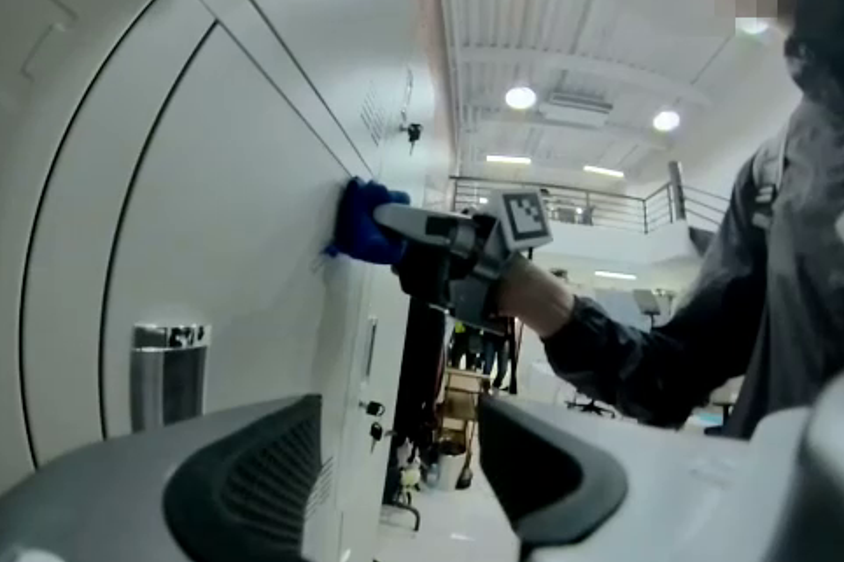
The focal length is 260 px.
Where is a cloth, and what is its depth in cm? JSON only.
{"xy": [363, 219], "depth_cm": 24.7}
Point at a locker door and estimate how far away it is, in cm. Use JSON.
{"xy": [223, 200], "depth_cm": 12.3}
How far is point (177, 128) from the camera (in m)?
0.089
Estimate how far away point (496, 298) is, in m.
0.271
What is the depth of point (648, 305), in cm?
215.1
